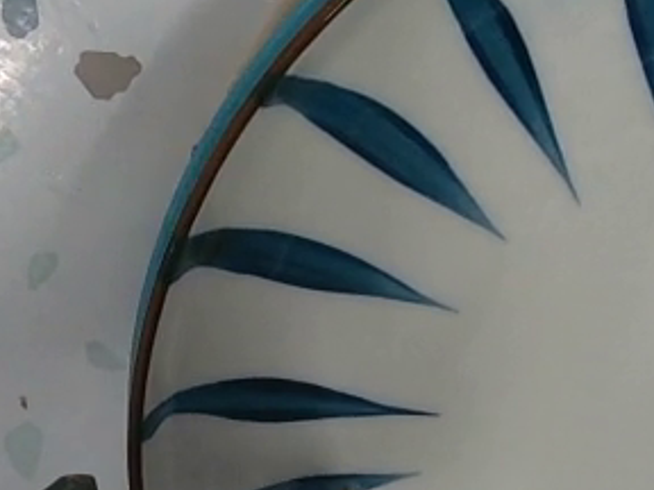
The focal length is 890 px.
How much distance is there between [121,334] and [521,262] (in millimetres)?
78

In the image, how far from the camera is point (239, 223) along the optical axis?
0.134 meters

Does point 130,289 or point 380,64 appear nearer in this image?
point 380,64

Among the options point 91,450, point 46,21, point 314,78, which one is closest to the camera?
point 314,78

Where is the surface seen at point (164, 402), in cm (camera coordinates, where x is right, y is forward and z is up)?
(-2.6, 14.0, -2.6)

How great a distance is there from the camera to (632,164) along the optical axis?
14.4 centimetres

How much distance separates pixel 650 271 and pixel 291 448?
0.067 meters

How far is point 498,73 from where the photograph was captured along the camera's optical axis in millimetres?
135

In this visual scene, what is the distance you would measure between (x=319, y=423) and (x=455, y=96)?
0.058m

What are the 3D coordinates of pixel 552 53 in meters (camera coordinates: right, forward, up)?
(0.033, 0.136, 0.028)

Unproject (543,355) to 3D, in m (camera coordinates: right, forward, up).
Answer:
(0.037, 0.154, -0.019)

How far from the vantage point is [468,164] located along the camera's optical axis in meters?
0.140

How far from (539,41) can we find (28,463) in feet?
0.418

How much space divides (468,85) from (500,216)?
2.2cm

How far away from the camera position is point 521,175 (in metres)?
0.142

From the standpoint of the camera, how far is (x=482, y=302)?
0.488ft

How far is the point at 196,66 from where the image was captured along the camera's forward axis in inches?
6.24

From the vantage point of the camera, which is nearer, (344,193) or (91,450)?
(344,193)

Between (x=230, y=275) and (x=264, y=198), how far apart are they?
13 mm

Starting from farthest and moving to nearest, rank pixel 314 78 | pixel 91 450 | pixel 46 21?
pixel 91 450 → pixel 46 21 → pixel 314 78

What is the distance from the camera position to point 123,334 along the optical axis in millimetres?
172

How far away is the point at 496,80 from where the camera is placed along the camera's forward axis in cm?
13.5

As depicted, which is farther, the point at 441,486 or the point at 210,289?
the point at 441,486
